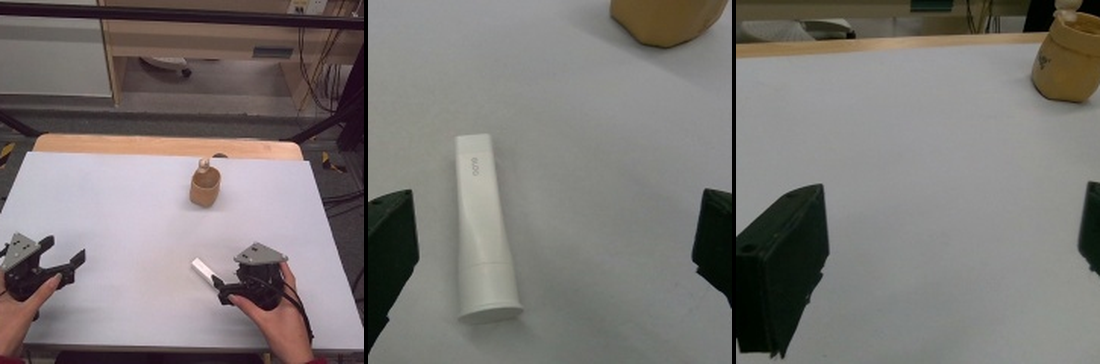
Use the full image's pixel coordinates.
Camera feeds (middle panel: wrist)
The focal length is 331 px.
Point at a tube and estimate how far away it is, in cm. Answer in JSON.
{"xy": [482, 228], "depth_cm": 14.2}
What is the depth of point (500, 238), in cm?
14.1
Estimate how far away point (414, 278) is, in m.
0.148
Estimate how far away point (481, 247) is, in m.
0.137
